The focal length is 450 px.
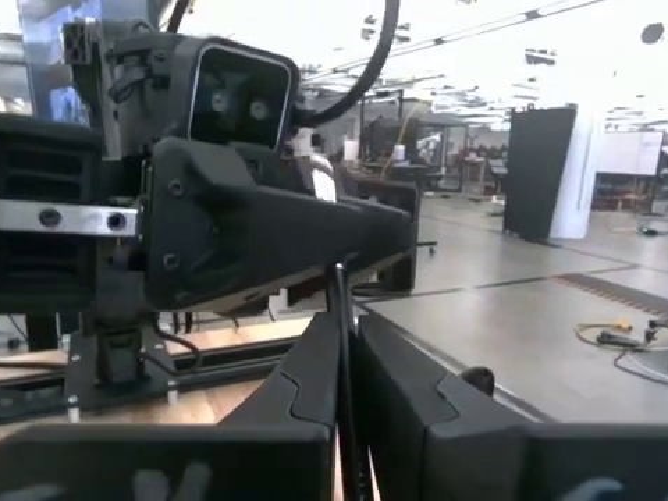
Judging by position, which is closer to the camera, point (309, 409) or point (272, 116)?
point (309, 409)

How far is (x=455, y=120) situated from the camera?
522.7 cm

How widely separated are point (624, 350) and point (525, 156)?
275.1cm

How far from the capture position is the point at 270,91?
190 mm

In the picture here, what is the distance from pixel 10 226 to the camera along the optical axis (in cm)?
13.4

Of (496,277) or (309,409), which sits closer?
(309,409)

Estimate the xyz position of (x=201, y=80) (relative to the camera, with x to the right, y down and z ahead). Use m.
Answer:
(-0.054, -0.069, 0.179)

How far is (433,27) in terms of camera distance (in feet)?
16.553

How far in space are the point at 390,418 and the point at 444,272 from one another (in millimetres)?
4139

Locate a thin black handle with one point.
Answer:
(343,365)

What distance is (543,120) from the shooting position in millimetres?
4842

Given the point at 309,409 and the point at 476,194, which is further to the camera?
the point at 476,194

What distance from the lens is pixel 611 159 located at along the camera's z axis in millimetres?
4962

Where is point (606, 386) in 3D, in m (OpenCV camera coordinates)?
(1.393, 0.699, 2.398)

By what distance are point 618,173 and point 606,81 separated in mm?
965

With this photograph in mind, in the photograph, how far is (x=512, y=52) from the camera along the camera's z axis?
499.1cm

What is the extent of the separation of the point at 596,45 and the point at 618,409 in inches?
160.55

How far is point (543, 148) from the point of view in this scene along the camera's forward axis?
4867 mm
